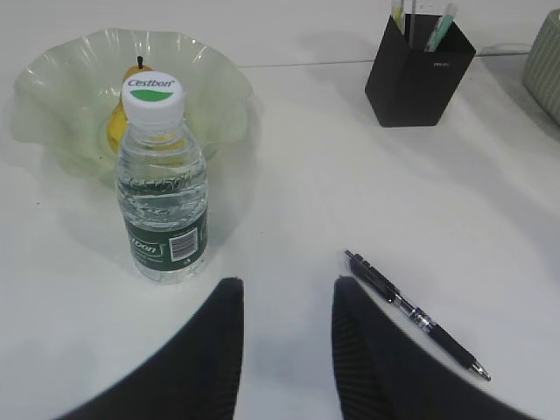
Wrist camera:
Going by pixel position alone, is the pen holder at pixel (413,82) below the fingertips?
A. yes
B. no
B
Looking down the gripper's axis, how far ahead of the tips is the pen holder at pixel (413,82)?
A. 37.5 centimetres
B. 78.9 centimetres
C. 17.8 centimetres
A
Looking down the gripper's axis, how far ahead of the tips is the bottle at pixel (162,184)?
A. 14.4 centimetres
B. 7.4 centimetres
A
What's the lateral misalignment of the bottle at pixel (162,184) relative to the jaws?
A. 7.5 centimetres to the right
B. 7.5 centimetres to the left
B
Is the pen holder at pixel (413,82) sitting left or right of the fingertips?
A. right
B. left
A
